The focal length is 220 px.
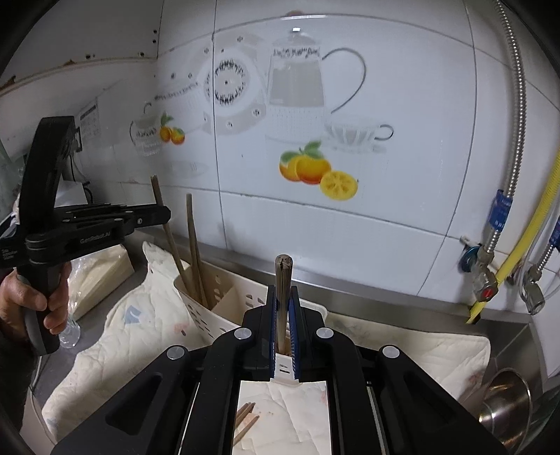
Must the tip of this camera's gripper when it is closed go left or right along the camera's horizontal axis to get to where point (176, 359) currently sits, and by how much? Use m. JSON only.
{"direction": "left", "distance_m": 0.037}

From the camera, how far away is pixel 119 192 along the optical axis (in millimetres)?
442

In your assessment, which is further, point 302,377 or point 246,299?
point 246,299

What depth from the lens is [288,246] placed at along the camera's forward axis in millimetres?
323

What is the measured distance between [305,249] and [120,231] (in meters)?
0.244

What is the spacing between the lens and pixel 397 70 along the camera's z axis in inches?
5.85

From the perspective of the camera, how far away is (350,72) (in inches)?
6.70

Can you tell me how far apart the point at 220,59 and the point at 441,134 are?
286 mm

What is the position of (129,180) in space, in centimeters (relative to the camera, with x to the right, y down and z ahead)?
(-34.6, -13.3, 39.7)

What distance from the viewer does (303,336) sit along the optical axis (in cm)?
8.0

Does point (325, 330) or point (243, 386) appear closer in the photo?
point (325, 330)

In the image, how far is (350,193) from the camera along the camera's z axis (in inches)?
9.66

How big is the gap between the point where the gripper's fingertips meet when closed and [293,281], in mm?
196

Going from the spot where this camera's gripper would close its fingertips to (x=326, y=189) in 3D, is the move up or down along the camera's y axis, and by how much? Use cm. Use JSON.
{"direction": "up", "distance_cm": 9.6}

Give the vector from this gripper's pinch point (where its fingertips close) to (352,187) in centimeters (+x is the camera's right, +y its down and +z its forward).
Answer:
(8.5, -9.6, 11.2)

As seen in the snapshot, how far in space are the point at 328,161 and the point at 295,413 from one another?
0.341m

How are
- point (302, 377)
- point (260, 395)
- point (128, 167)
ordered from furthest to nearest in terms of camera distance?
1. point (128, 167)
2. point (260, 395)
3. point (302, 377)

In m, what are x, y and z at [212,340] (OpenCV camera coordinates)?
(-0.105, 0.160, 0.300)

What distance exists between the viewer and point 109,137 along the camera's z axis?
0.357 metres

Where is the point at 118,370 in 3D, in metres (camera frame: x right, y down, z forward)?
(-0.285, 0.234, 0.246)

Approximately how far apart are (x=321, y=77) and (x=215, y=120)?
0.504 feet

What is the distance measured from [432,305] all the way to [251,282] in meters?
0.275

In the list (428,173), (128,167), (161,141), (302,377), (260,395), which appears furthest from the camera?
(128,167)

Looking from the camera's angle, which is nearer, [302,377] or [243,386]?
[302,377]

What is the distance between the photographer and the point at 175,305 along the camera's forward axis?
0.384 meters

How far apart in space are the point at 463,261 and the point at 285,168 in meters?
0.277

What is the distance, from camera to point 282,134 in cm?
23.8
